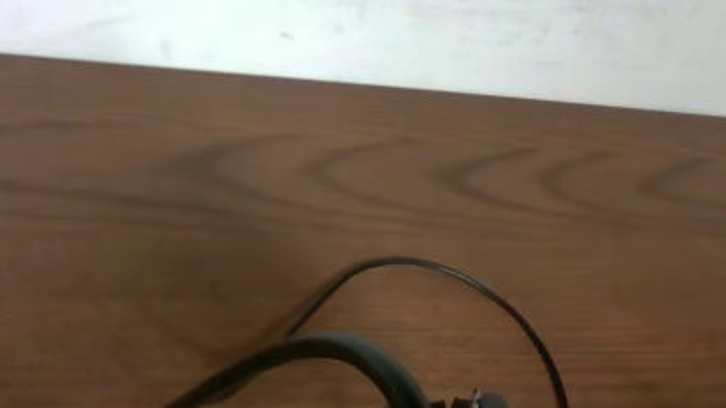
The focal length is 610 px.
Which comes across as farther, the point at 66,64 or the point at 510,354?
the point at 66,64

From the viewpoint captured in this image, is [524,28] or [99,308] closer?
[99,308]

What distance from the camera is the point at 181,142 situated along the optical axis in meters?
0.48

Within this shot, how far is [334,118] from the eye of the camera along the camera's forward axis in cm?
52.2

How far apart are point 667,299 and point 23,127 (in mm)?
504

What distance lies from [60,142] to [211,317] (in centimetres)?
17.5

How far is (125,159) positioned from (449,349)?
267mm

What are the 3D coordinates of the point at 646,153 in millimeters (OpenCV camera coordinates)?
(283, -50, 570)

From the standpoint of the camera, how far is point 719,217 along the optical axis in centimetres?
53.6

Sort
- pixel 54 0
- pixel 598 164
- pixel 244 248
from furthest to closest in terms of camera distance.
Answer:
pixel 598 164 > pixel 54 0 > pixel 244 248

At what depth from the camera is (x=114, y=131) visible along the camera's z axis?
0.47m

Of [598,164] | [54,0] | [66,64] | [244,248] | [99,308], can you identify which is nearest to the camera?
[99,308]

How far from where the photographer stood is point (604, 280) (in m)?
0.47

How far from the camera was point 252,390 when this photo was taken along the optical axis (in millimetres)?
374

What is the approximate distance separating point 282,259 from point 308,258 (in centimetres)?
1.8

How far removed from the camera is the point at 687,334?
17.68 inches

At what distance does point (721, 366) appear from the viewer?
1.429 feet

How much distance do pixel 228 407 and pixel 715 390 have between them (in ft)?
1.15

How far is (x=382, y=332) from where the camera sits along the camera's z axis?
41.0 centimetres

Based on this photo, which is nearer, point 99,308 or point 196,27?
point 99,308

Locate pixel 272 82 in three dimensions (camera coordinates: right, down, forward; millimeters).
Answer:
(-75, -103, 534)

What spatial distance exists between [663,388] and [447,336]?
16.8 centimetres

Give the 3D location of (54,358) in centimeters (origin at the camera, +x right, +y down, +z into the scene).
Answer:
(-17.3, 8.8, 36.9)
